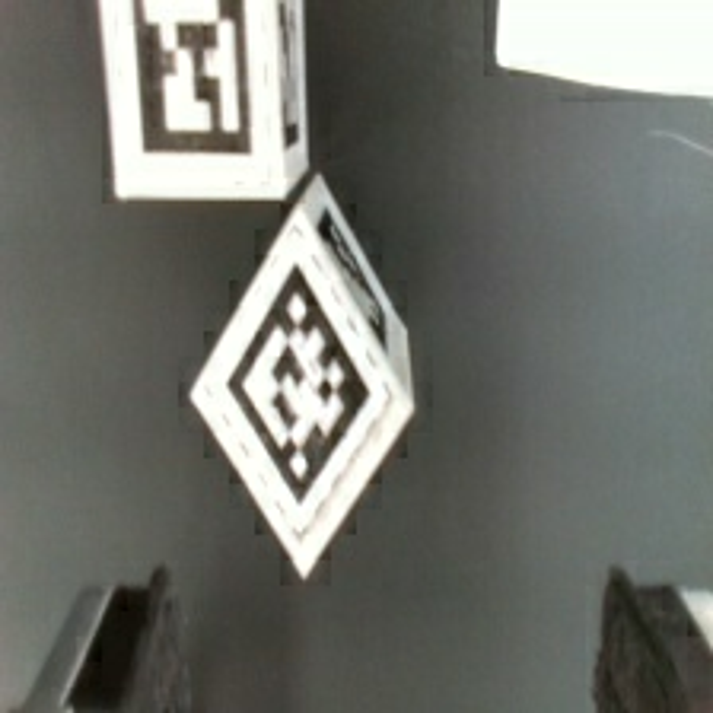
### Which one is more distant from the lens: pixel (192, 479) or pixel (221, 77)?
pixel (192, 479)

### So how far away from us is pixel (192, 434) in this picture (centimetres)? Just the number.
13.0

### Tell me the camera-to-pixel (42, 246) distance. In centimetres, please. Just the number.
12.4

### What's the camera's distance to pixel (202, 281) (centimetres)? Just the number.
12.3

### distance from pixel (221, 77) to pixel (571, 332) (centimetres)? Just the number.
8.5

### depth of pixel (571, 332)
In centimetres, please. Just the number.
12.1

